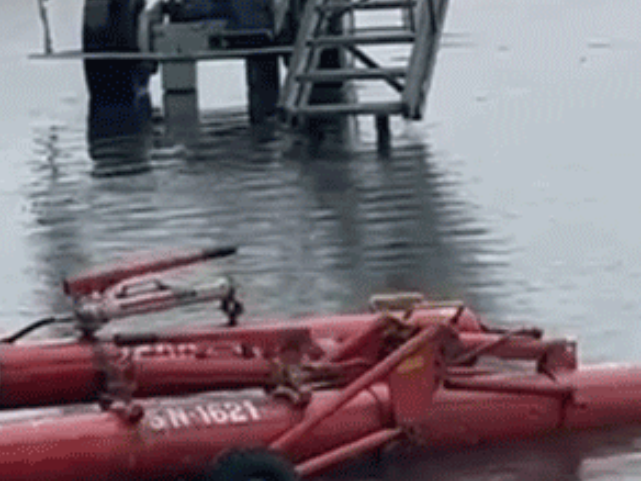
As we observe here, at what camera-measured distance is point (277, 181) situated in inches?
742

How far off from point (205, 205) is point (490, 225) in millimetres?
2077

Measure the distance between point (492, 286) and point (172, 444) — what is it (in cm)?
434

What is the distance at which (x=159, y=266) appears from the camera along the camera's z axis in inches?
460

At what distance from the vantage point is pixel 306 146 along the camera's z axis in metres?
20.8

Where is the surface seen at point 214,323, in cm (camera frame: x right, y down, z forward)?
(-47, 37, 1322)

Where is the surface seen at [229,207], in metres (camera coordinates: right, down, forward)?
(-0.53, -0.19, 17.53)

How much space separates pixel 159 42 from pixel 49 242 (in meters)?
7.64

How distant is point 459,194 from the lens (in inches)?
704

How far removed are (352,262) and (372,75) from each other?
592cm

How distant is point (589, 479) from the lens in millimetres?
10190

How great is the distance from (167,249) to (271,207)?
173 cm

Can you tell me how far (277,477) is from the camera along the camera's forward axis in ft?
32.5

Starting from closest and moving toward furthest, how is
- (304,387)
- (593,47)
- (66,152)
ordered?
(304,387)
(66,152)
(593,47)

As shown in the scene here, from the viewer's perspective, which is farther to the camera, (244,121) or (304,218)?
(244,121)

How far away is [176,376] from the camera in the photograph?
10.8m

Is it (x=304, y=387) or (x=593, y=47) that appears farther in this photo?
(x=593, y=47)

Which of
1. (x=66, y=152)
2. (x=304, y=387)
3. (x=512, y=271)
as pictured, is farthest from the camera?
(x=66, y=152)

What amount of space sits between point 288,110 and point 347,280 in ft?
21.6

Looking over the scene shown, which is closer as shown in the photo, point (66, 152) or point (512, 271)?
point (512, 271)

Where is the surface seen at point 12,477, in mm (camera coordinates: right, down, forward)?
(-1002, 771, 9731)

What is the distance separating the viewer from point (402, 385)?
10.5m

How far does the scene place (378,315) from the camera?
10823 mm
